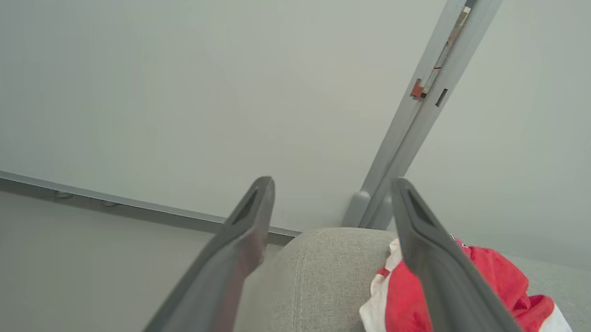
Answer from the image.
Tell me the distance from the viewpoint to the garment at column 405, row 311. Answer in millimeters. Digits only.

194

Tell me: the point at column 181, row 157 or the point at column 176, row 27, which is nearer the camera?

point at column 176, row 27

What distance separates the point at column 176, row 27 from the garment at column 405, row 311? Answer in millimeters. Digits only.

513

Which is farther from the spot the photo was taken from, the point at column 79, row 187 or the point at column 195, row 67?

point at column 79, row 187

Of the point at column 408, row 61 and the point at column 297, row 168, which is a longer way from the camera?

point at column 297, row 168

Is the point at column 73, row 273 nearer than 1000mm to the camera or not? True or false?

True.

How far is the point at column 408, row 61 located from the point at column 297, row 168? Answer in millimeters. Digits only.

298

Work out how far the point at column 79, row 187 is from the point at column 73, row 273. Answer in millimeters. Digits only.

182

